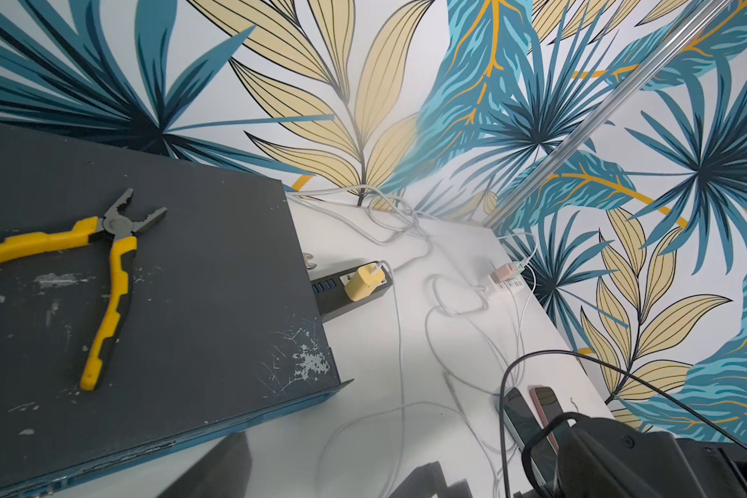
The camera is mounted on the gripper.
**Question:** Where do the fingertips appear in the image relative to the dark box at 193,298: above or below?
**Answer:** below

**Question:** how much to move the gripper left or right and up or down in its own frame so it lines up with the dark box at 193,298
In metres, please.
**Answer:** left by 0.202 m and down by 0.082 m

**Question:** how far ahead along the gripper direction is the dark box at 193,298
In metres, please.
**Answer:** 0.198 m

